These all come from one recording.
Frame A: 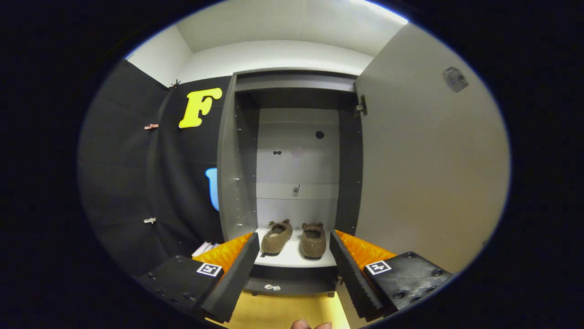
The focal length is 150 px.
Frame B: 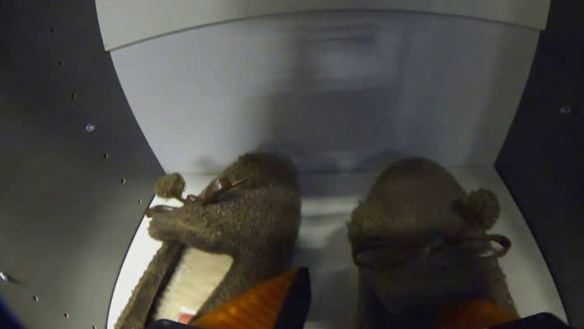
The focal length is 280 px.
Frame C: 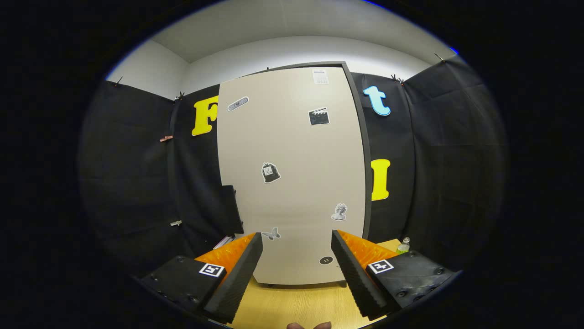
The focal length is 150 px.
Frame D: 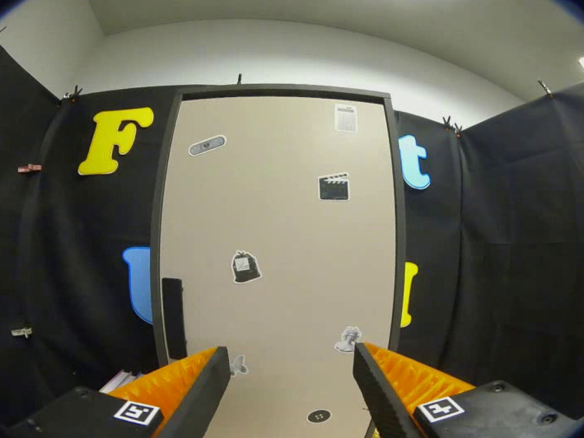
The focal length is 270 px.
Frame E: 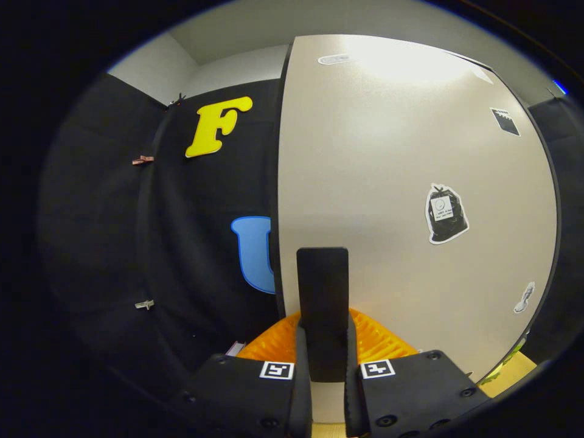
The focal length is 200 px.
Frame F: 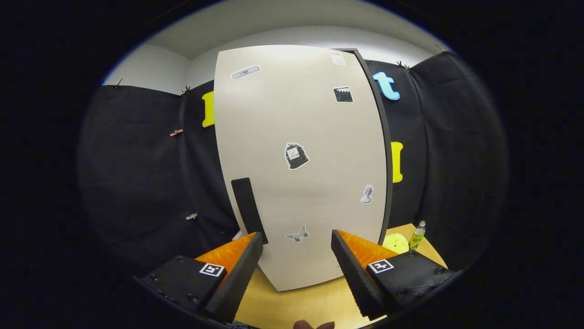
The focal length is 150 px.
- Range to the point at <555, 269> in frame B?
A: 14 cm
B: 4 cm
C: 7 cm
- A
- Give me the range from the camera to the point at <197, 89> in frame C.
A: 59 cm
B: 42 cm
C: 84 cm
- C
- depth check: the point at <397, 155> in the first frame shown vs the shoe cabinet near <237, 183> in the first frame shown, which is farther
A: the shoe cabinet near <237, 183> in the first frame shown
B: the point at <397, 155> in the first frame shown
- A
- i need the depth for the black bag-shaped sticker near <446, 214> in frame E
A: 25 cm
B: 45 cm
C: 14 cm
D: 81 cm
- C
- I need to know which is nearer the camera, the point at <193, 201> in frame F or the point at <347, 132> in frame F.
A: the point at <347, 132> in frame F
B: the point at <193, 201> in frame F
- A
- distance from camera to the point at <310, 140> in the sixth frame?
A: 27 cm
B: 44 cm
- A
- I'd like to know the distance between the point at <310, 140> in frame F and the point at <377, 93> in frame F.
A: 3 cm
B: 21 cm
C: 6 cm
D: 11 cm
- B
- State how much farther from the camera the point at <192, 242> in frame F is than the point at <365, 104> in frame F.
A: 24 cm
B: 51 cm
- B
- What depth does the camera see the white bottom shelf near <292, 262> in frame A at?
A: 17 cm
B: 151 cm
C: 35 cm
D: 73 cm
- C
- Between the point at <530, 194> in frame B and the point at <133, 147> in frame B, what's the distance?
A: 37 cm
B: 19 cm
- A
